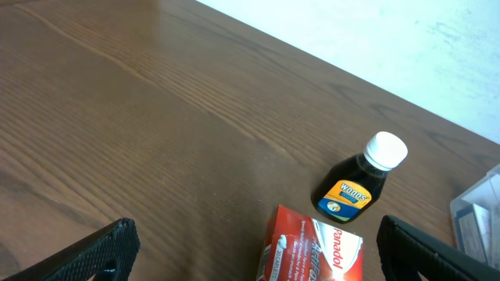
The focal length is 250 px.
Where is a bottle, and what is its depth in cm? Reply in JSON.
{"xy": [348, 191], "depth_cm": 24.7}
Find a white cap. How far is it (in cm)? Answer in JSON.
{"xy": [386, 151], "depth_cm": 21.3}
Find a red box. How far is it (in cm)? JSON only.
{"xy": [311, 252], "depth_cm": 21.3}
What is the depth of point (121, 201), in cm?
23.4
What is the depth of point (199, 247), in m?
0.225
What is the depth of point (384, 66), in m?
0.545
